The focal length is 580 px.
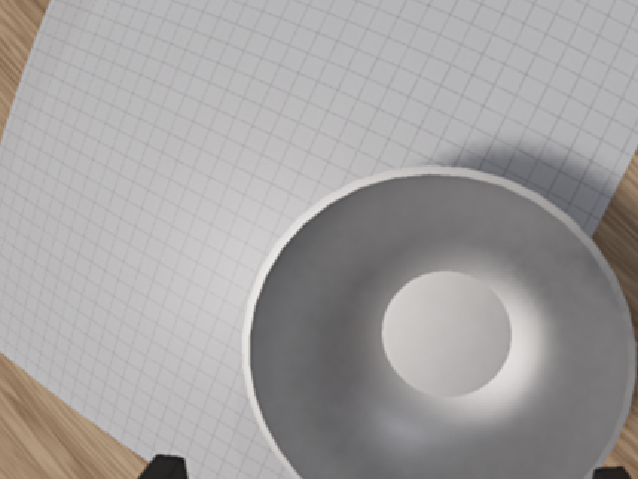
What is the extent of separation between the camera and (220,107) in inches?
11.85

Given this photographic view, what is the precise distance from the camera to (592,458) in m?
0.203

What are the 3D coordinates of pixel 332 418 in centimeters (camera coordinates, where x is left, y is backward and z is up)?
(-0.5, -26.9, -8.5)

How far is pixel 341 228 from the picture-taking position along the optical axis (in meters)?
0.251

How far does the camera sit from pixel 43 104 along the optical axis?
1.113 feet

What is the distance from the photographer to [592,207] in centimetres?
24.8

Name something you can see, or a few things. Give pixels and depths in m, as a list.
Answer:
- bowl (439, 354): 0.273 m

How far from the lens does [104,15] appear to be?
320mm

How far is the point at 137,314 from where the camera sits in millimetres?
330

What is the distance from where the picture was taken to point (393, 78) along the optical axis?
27.2 cm

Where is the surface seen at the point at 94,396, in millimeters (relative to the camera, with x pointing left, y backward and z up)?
(146, -348, -97)
